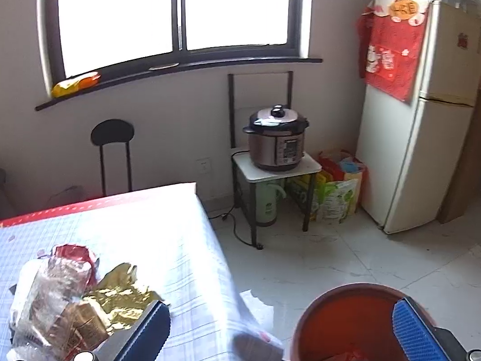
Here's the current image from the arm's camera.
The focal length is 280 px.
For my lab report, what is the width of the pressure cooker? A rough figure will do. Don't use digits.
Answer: twenty-seven centimetres
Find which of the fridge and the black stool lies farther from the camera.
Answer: the fridge
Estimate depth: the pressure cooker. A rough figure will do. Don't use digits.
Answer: one hundred sixteen centimetres
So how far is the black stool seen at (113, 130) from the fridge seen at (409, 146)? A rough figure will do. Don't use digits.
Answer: one hundred forty-two centimetres
